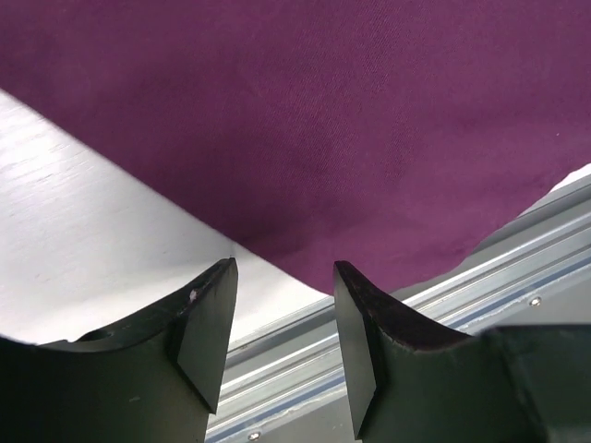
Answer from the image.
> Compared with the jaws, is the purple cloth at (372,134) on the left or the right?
right
